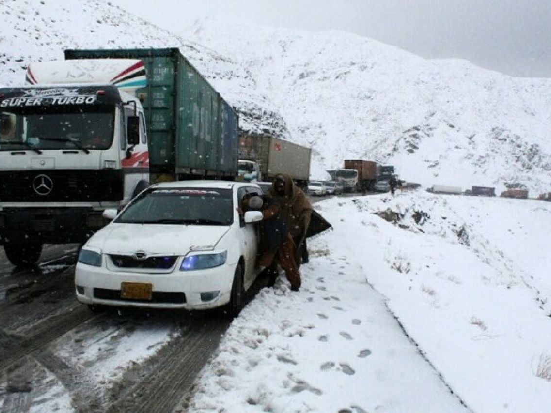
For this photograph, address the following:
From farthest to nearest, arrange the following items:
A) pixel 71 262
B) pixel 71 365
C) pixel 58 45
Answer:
pixel 58 45, pixel 71 262, pixel 71 365

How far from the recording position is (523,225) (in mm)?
51259

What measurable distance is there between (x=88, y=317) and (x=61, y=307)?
2.03 feet

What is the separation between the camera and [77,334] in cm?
450

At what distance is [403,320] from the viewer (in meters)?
5.27

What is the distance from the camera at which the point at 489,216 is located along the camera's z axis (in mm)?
49893

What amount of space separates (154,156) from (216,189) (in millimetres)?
3633

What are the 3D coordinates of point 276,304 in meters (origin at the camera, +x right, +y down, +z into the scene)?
(0.02, 1.28, 5.56)

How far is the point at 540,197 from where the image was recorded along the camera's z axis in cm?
6378

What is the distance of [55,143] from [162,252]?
3.39 meters

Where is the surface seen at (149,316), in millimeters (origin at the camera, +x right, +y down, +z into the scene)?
(-1513, 1325, 5087)

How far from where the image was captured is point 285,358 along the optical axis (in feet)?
13.0

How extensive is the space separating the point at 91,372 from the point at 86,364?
186 millimetres

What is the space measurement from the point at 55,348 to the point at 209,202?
2522mm

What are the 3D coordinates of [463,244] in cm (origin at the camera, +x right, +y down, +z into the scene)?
(978, 197, 2237)

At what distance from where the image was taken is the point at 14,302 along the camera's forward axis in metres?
5.55

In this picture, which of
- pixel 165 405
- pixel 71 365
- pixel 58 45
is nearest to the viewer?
pixel 165 405

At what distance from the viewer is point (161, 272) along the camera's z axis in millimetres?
4440

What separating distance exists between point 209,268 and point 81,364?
4.88ft

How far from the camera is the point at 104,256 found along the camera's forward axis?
4581 mm

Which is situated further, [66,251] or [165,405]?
[66,251]

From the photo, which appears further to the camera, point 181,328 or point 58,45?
point 58,45

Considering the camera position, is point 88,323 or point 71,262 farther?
point 71,262
